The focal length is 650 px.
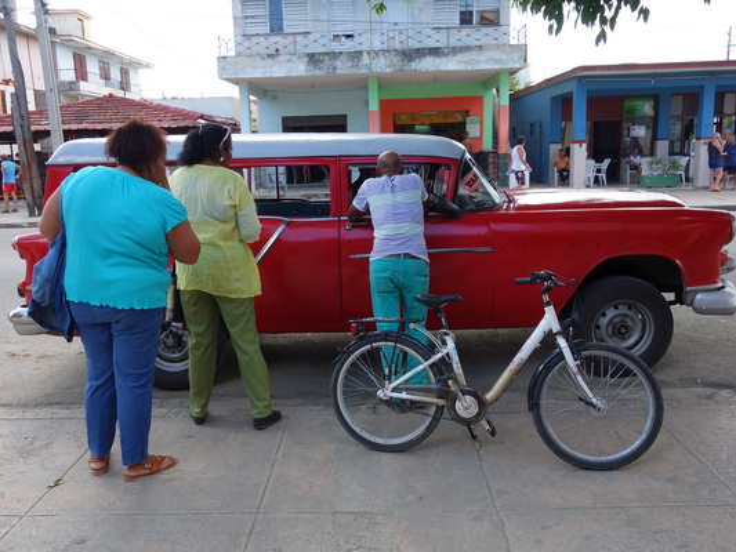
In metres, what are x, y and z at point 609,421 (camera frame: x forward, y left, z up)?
(3.98, -1.46, -0.88)

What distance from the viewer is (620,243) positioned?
473 centimetres

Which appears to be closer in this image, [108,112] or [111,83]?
[108,112]

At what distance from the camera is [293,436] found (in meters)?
4.06

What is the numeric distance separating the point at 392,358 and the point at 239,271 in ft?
3.51

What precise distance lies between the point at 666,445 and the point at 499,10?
2124cm

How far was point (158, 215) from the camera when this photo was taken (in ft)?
10.7

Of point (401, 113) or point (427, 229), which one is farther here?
point (401, 113)

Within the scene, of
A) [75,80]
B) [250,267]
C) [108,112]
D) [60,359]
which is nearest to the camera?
[250,267]

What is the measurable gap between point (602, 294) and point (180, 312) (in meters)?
3.14

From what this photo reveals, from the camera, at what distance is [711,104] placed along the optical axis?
20.1 m

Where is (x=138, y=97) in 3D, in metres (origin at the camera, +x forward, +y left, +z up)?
(52.87, 18.64, 14.53)

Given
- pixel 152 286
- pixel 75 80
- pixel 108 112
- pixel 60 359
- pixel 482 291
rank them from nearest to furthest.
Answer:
pixel 152 286 → pixel 482 291 → pixel 60 359 → pixel 108 112 → pixel 75 80

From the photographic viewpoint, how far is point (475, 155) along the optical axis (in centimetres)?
2221

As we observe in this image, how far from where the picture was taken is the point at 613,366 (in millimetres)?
3583

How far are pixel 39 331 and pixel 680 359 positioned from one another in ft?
16.6

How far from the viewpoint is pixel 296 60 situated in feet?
66.4

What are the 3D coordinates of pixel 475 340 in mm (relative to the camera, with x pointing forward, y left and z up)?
(6096, -1002, -598)

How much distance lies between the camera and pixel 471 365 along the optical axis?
5415 millimetres

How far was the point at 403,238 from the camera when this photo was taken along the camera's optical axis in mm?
4203

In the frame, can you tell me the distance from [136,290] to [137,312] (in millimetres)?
124

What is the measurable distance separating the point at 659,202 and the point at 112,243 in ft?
13.0

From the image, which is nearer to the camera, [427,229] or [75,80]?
[427,229]
